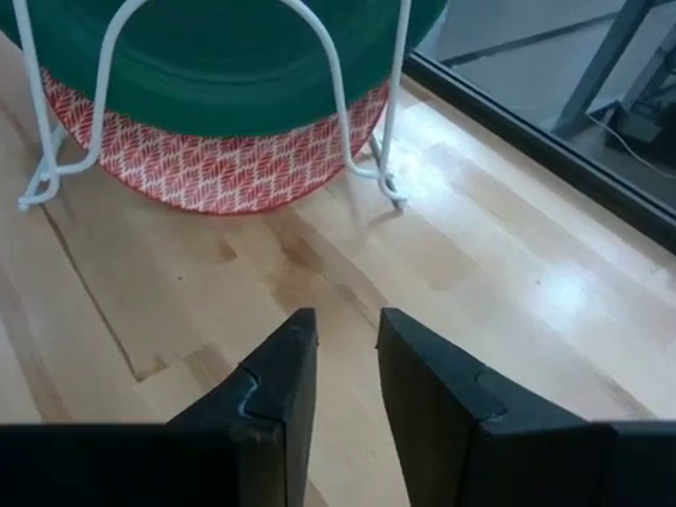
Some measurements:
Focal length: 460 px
Euclidean distance pixel <85, 183> to pixel <459, 104> (centimetres): 33.6
depth at pixel <247, 292> (centimetres): 27.6
farther target (pixel <357, 106>, pixel <64, 387>): pixel <357, 106>
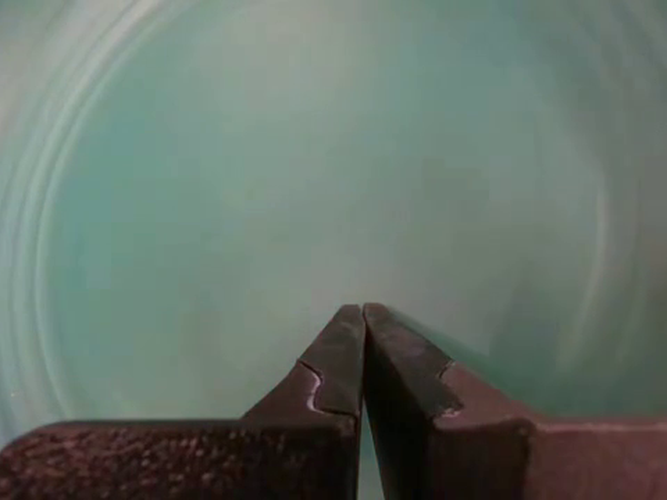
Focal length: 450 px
Euclidean distance pixel <300, 278> to pixel <167, 293> (centimetres): 4.0
depth at pixel <300, 278> (centimetres): 11.6
farther target (pixel <370, 413>, pixel <163, 95>): pixel <163, 95>
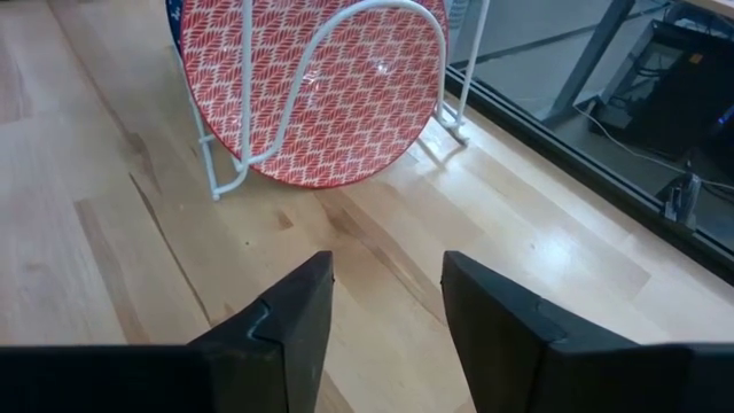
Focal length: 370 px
Euclidean distance pixel <276, 252> to pixel <155, 39> (centimetres): 37.1
depth at pixel <505, 350> (centimetres): 7.1
farther target (pixel <38, 270>, pixel <703, 379>): pixel <38, 270>
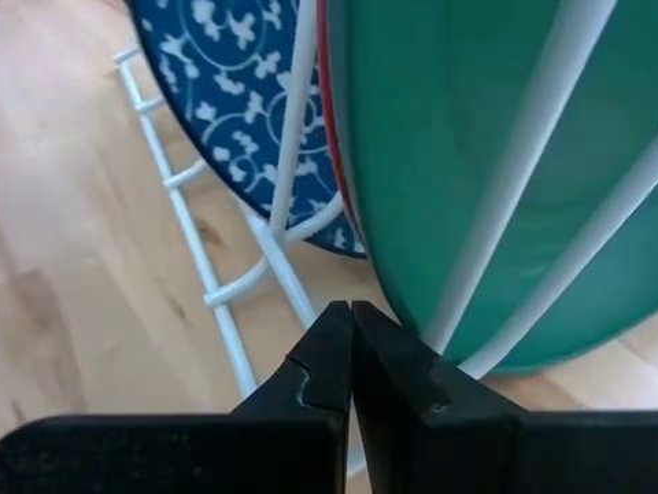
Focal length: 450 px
Euclidean distance pixel <80, 231> to pixel <276, 390> (centimetres): 15.8
depth at pixel <174, 372> (centimetres): 14.4
farther target (pixel <291, 426>, pixel <513, 369>): pixel <513, 369>
